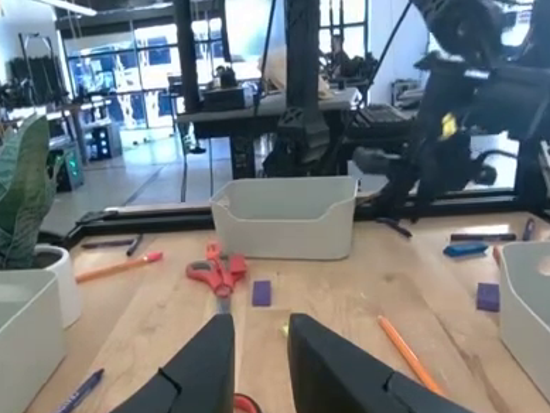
**Question:** how much do we shift the wrist sideways to center the fingers on the orange pencil @ column 390, row 331
Give it in centimetres. Round it. Digits only. Count right as positive.
**Answer:** 15

**Question:** Quick one: is the blue pen @ column 85, row 388 leftward of the tool tip?
**Answer:** Yep.

**Question:** Project the fingertip-to-orange pencil @ column 390, row 331 vector onto the approach axis: how long is it in centimetres? Round it. Digits only.
**Answer:** 27

